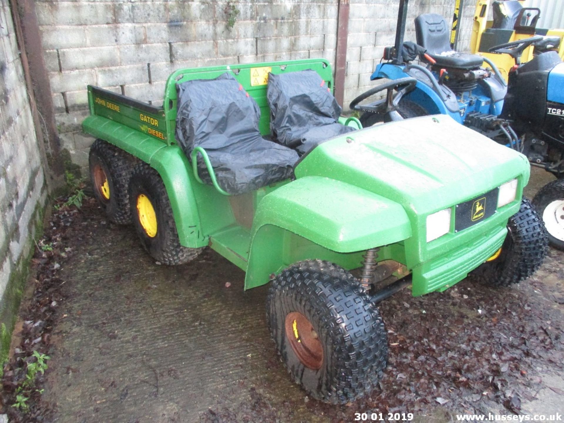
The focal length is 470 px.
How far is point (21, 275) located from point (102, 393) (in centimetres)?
113

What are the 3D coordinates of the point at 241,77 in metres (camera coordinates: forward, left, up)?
(3.19, 0.27, 0.90)

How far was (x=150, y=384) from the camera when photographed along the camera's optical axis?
2.35m

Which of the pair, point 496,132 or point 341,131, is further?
point 496,132

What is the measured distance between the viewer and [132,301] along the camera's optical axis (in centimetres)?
299

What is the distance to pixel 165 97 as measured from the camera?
280 centimetres

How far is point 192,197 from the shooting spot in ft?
9.42

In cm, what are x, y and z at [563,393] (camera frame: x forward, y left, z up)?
(229, -137, -89)

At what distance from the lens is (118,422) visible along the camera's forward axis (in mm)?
2145

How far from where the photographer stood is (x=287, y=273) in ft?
7.25

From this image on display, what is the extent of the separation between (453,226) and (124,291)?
2.11 metres

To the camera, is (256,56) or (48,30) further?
(256,56)

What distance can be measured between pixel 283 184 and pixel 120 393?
144cm

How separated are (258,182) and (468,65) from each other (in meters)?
2.73

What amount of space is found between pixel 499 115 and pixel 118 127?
3.30 m

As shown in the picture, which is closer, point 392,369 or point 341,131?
point 392,369

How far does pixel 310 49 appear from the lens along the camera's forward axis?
6000 millimetres

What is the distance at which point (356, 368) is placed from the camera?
6.47 ft

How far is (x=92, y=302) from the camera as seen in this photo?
9.75 feet

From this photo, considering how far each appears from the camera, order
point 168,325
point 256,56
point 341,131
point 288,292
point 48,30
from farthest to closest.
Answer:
1. point 256,56
2. point 48,30
3. point 341,131
4. point 168,325
5. point 288,292

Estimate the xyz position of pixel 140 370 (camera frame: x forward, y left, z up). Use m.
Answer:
(2.44, 0.73, -0.82)

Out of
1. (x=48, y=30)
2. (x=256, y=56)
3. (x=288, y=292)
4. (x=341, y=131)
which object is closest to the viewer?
(x=288, y=292)

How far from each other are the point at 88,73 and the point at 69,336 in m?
2.52
